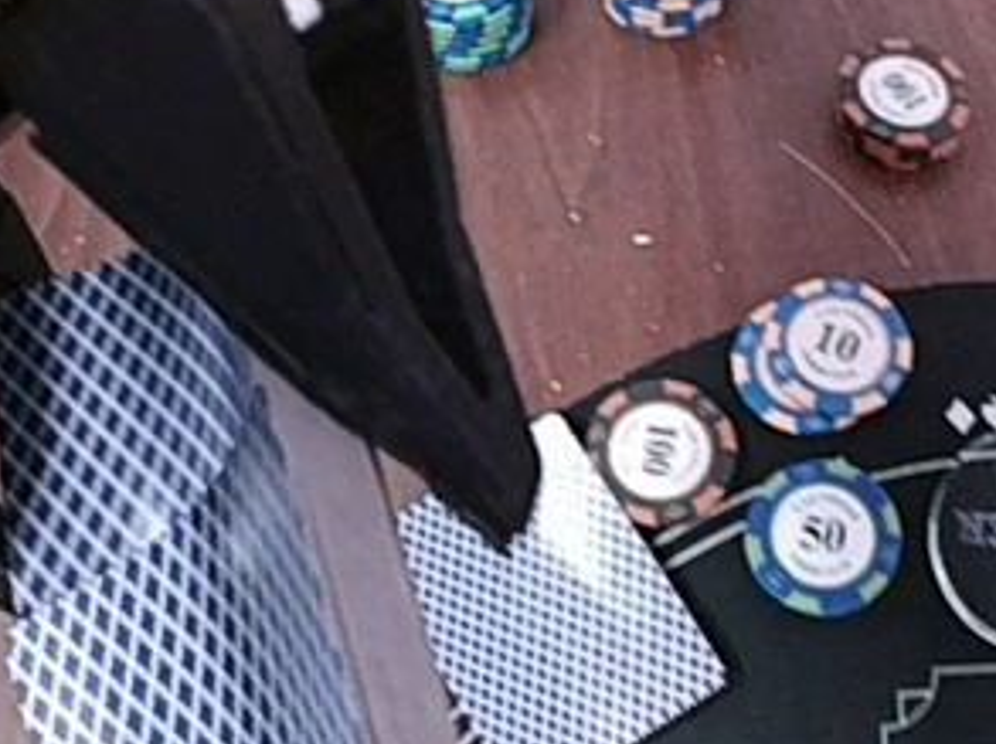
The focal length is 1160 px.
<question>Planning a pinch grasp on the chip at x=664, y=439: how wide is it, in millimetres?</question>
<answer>In reality, the chip at x=664, y=439 is 36mm wide.</answer>
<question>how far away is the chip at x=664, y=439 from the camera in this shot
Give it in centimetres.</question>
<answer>Relative to the camera, the chip at x=664, y=439 sits at a depth of 30cm.</answer>
